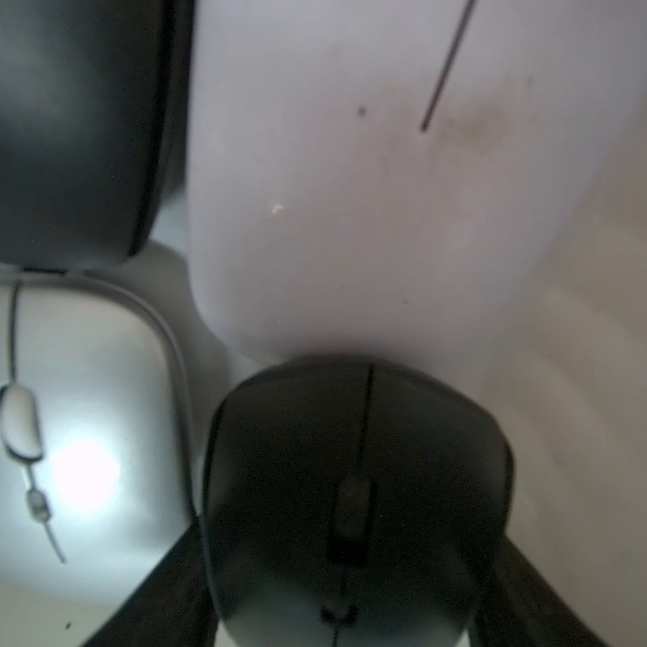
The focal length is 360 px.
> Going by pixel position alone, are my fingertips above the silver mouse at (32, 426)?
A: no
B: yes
A
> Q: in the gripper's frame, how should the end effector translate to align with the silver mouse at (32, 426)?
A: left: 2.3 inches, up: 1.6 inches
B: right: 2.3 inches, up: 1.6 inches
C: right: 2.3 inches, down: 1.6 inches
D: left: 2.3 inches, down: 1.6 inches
A
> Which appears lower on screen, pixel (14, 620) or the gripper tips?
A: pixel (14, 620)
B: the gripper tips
A
